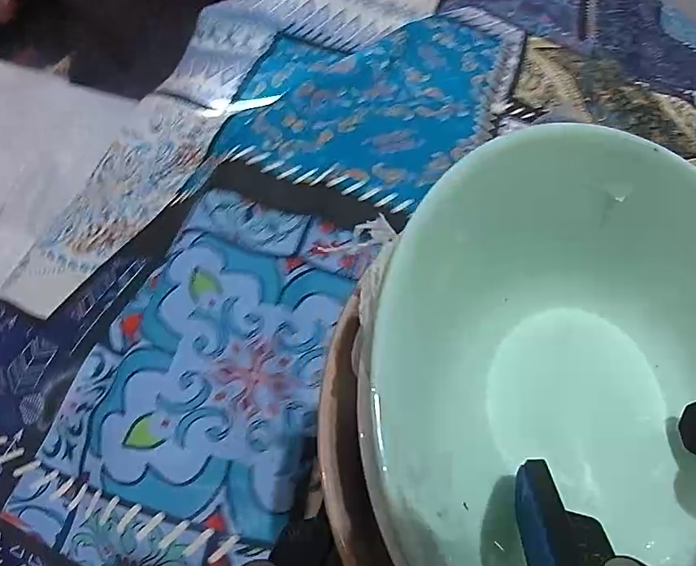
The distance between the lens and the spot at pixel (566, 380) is 132 mm.
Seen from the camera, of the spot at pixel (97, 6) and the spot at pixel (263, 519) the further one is the spot at pixel (97, 6).
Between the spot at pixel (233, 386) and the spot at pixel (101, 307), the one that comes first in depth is the spot at pixel (233, 386).
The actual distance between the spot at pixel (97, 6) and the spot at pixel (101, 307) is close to 358 mm.
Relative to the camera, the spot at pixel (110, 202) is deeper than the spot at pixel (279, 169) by 43 mm.
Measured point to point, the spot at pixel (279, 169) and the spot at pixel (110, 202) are 137 mm apart.
